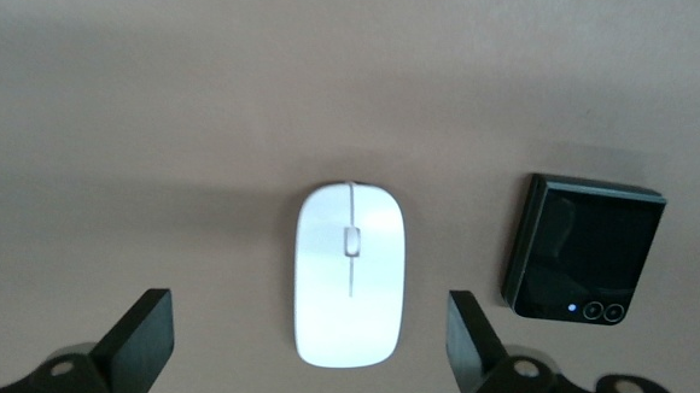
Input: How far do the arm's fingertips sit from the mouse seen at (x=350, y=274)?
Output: Estimated at 7.9 cm.
